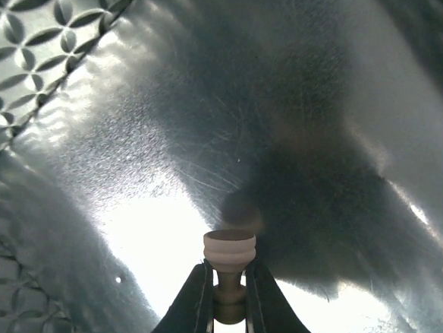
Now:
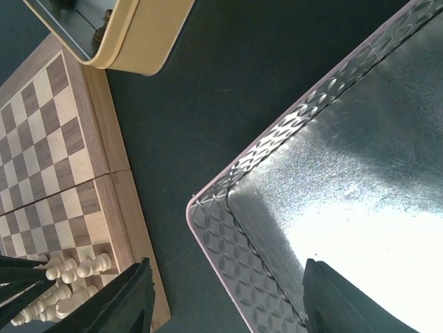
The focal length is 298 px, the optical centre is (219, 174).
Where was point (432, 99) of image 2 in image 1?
[265, 24]
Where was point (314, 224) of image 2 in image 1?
[112, 237]
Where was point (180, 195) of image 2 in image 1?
out of view
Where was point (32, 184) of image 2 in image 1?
out of view
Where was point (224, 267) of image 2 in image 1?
out of view
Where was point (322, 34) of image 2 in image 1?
out of view
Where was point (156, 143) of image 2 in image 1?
out of view
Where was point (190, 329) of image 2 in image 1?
out of view
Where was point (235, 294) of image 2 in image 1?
out of view
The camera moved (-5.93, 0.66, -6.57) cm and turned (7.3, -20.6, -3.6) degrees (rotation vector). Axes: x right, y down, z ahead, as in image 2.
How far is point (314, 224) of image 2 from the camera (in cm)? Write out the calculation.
In image 1: (112, 237)
Lens distortion: small
Without the rotation = (112, 237) rotated by (-7.3, 20.6, 3.6) degrees = (217, 270)
Shift in x = 217 - 314 = -97 px
Pixels from centre = 217 - 219 = -2 px
Depth = (focal length * move right - pixels from centre * move ahead) / shift = (298 * (-5.93) - (-2) * (-6.57)) / (-97) = (-1767.14 - 13.14) / (-97) = -1780.28 / (-97) = 18.4 cm
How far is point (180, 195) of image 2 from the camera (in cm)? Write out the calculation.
In image 1: out of view, so can't triangulate
Depth by eye ≈ 24.4 cm
